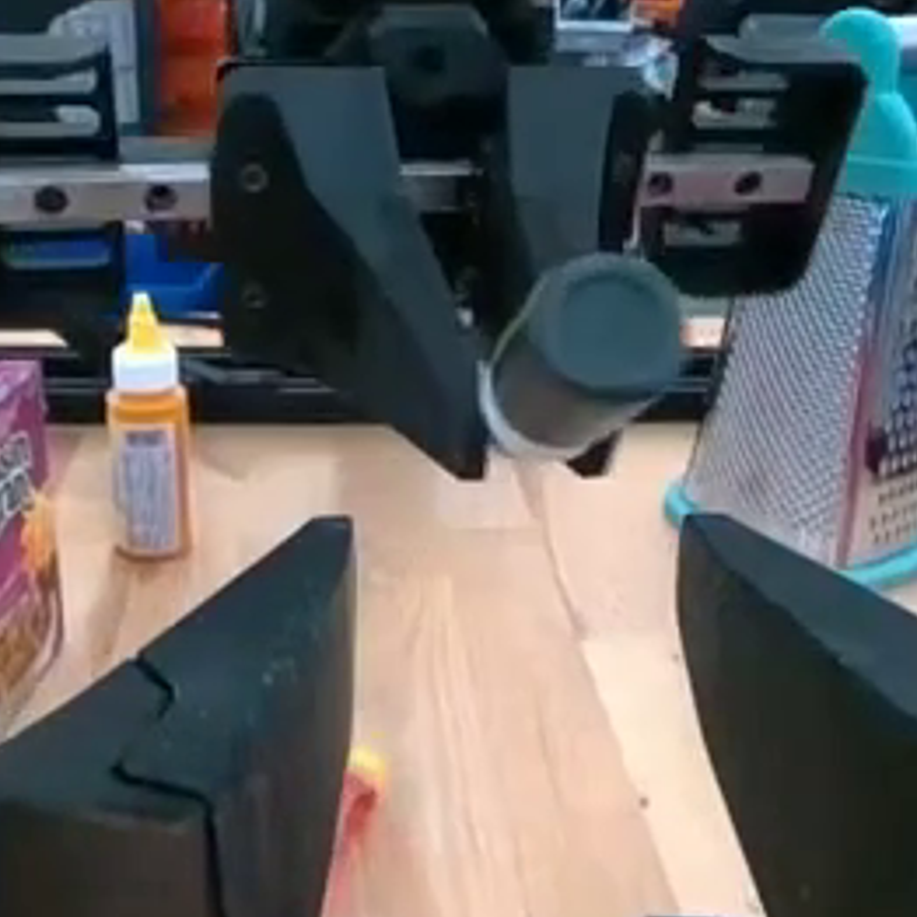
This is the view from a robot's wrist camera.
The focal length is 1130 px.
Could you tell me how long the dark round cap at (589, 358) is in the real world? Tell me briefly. A ruler laid along the dark round cap at (589, 358) would read about 26 mm.
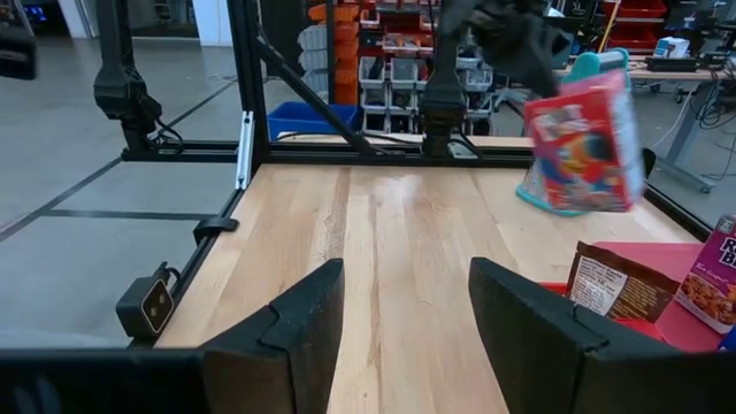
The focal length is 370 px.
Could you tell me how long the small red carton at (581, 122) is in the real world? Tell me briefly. A ruler laid along the small red carton at (581, 122) would read about 122 mm.
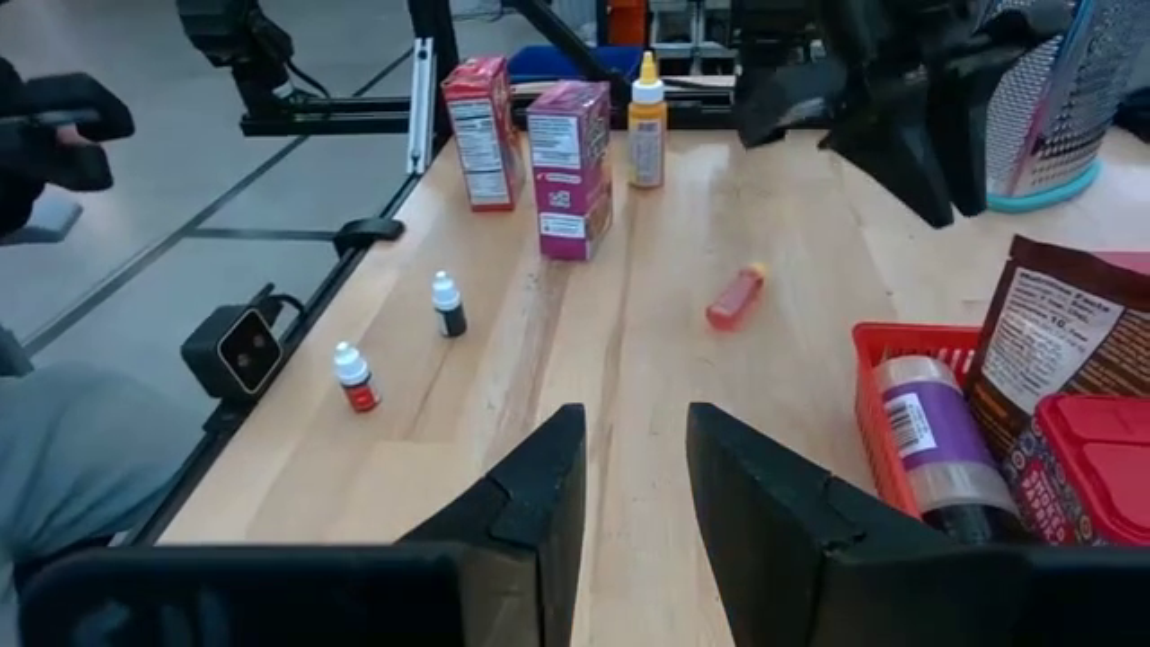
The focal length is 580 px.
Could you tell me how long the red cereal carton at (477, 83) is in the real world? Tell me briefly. A ruler laid along the red cereal carton at (477, 83) would read about 130 mm.
